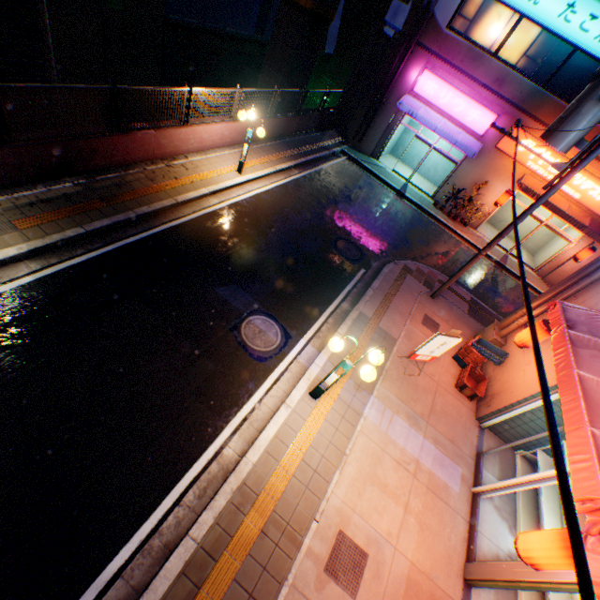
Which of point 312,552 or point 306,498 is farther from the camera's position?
point 306,498

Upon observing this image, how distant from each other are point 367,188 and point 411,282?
7.23 metres

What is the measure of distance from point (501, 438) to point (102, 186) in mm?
13207

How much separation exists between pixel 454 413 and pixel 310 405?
4.41 m

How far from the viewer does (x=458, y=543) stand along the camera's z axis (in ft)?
20.2

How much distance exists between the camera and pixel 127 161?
30.2 feet

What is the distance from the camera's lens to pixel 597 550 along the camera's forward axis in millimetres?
3385

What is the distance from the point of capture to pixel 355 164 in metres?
18.1

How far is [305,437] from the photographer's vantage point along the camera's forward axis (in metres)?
6.24

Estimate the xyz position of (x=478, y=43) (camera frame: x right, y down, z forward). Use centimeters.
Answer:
(879, -1263, 1477)

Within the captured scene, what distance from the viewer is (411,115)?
16625mm

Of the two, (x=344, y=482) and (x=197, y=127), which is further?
(x=197, y=127)

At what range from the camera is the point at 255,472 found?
546cm

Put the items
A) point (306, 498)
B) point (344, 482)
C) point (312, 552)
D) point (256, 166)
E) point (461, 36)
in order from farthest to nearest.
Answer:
point (461, 36) → point (256, 166) → point (344, 482) → point (306, 498) → point (312, 552)

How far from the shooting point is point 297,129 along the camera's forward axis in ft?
54.5

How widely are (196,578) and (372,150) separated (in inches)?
820

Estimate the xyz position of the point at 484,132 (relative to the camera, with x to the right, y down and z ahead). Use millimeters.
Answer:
(9763, -8868, 15898)

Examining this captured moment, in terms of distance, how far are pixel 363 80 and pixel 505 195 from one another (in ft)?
36.6

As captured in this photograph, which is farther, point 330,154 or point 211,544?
point 330,154

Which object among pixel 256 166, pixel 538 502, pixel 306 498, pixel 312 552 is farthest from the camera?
pixel 256 166

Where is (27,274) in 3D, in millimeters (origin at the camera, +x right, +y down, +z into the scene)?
(-5695, -539, 6273)

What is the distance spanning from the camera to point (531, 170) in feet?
51.5

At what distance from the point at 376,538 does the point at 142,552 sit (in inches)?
157
